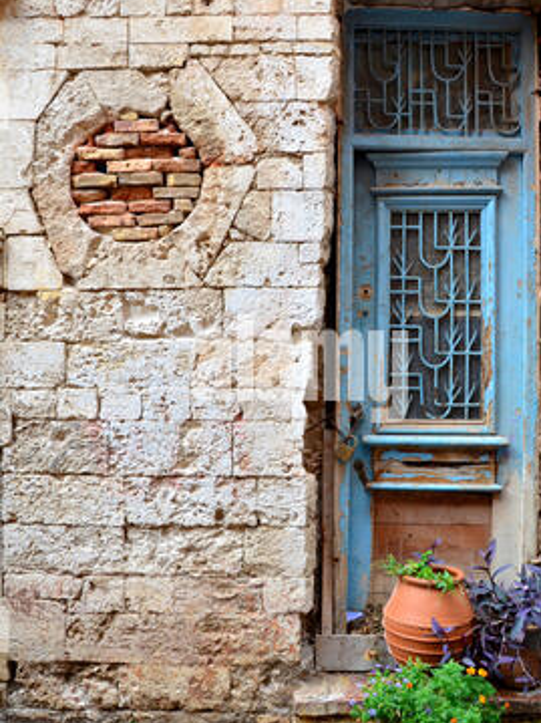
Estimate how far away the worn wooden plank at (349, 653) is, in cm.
343.9
